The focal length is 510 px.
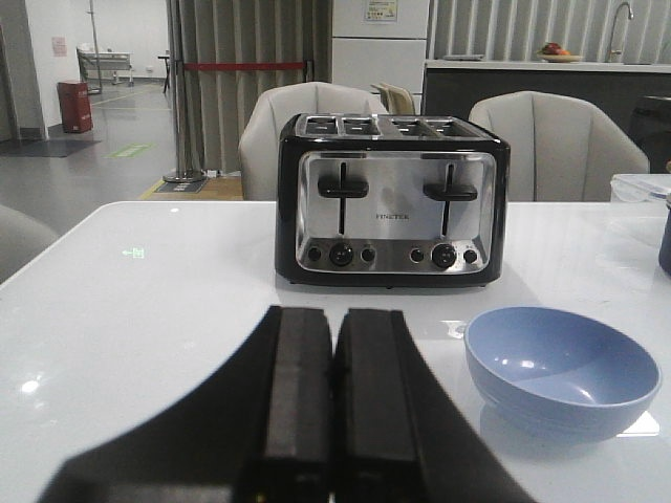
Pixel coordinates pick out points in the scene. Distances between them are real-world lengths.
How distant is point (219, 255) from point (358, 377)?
0.63m

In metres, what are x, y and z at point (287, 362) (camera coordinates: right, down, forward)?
(-0.009, 0.024, 0.092)

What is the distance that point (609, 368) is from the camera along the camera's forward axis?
0.41 m

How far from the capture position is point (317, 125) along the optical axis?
675mm

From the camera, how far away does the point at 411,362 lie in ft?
0.31

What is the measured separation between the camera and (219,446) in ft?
0.22

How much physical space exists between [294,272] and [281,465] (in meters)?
0.52

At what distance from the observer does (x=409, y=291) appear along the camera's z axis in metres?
0.60

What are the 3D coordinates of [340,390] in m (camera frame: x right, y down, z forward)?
(0.001, 0.027, 0.087)

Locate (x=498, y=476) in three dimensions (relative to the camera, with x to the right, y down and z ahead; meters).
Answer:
(0.021, 0.033, 0.068)

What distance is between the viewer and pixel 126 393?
0.42 metres

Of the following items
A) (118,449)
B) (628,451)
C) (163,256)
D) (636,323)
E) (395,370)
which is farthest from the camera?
(163,256)

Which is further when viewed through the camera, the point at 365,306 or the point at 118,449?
the point at 365,306

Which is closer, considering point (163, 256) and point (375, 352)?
point (375, 352)

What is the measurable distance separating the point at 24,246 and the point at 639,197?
89.4cm

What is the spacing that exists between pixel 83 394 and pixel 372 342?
1.287ft

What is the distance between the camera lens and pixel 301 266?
581 millimetres

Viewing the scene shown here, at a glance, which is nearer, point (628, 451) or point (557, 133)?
point (628, 451)

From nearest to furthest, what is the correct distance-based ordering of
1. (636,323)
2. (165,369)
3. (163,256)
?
(165,369)
(636,323)
(163,256)

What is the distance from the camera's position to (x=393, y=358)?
9.4 centimetres

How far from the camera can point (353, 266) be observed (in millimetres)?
577

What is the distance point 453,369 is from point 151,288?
348 mm

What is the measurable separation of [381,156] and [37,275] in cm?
43.0
